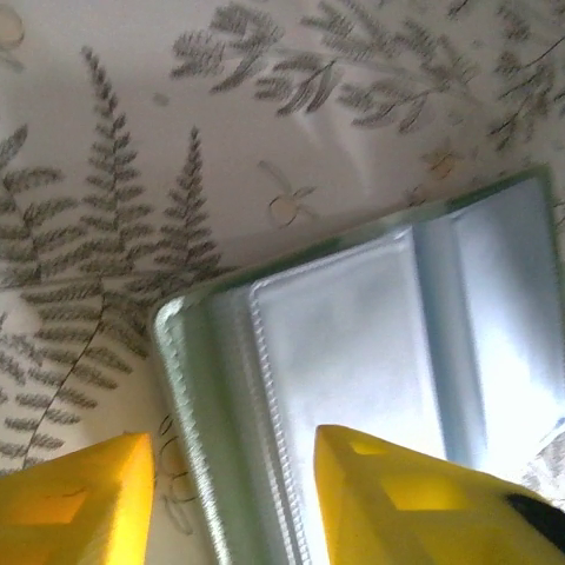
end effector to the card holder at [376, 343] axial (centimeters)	4.0
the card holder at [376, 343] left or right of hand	right
